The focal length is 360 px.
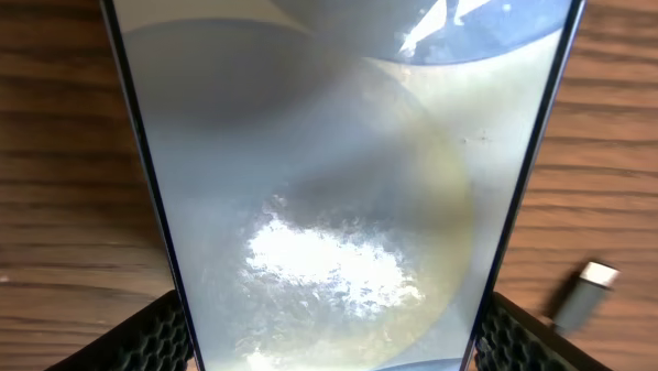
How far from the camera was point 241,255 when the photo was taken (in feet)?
0.25

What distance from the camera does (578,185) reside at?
0.347 feet

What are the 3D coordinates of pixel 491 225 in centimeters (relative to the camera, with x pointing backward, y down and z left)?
(-7.6, 0.8, -3.4)

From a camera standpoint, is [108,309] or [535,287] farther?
[535,287]

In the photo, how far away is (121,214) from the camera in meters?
0.08

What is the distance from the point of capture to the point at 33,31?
62 mm

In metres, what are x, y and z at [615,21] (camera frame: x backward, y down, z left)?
(-0.080, -0.037, -0.064)

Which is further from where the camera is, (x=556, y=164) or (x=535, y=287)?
(x=535, y=287)

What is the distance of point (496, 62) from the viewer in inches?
2.42

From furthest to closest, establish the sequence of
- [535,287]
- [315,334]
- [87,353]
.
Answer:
1. [535,287]
2. [315,334]
3. [87,353]

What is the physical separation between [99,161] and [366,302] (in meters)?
0.07

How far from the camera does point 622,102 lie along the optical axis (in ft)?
0.30

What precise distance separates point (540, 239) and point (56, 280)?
0.14 m

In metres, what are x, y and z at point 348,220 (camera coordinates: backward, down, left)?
(-0.074, 0.007, -0.004)

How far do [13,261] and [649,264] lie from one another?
0.20 metres

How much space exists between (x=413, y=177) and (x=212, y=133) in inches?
1.52

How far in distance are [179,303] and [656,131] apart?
13.5cm

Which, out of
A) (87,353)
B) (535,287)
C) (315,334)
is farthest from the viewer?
(535,287)

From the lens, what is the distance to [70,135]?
0.07 metres

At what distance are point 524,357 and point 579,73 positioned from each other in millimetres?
66

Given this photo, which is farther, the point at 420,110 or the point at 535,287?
the point at 535,287

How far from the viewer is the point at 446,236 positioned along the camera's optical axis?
0.250ft

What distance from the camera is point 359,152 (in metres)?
0.07
